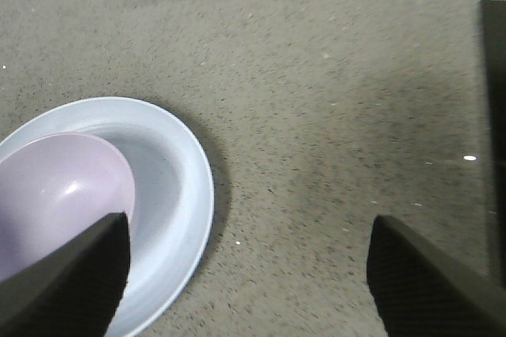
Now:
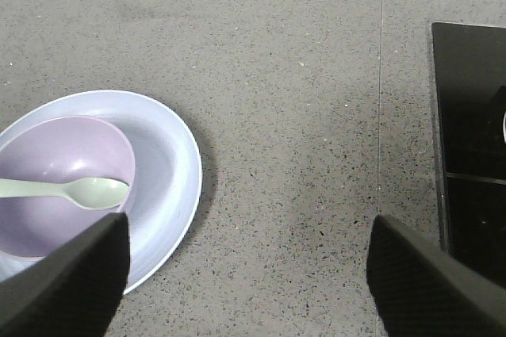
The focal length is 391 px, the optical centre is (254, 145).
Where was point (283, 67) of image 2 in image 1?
[303, 60]
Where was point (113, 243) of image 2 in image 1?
on the gripper
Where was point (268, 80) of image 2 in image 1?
[286, 76]
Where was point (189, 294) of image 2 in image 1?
[202, 331]
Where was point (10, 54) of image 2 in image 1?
[4, 54]
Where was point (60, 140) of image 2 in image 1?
[56, 157]
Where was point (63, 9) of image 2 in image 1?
[59, 0]
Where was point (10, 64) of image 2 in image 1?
[4, 67]
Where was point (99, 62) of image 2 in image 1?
[99, 60]
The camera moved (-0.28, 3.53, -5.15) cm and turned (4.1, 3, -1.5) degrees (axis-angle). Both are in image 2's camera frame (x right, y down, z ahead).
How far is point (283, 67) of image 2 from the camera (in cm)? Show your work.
Match in image 1: (303, 60)
Lens distortion: small
Corrected for the turn = (303, 60) rotated by (-4.1, -3, 1.5) degrees = (284, 90)
Parallax in y = 90 - 67 = 23 px
Pixels from centre = 90 - 145 = -55 px
Depth = (focal length × move down - pixels from centre × move ahead) / parallax = (391 × 3.53 - (-55) × (-5.15)) / 23 = (1380.23 - 283.25) / 23 = 1096.98 / 23 = 47.7 cm
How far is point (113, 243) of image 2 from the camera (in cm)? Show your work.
Match in image 1: it moves with the camera, so can't triangulate
Depth ≈ 10.5 cm
